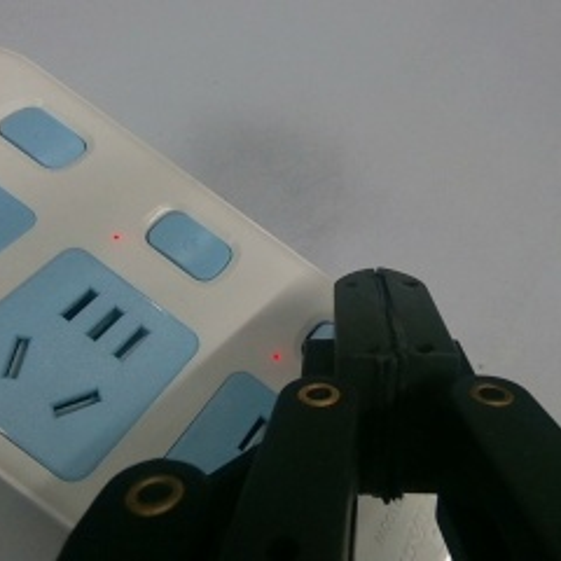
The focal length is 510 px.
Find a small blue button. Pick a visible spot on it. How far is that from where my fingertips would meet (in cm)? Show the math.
Where the fingertips would meet: pixel (373, 309), depth: about 11.2 cm
Small blue button: pixel (29, 127), depth: about 11.5 cm
Ahead = object depth - fingertip depth = 11.5 - 11.2 = 0.3 cm
Right of the fingertips: about -7.8 cm
Down from the fingertips: about -4.2 cm
Total distance = sqrt(ahead^2 + right^2 + down^2) = sqrt(0.3^2 + (-7.8)^2 + (-4.2)^2) = 8.9 cm
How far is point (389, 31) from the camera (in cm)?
23.0
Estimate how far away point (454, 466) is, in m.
0.074
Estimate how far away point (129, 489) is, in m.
0.058
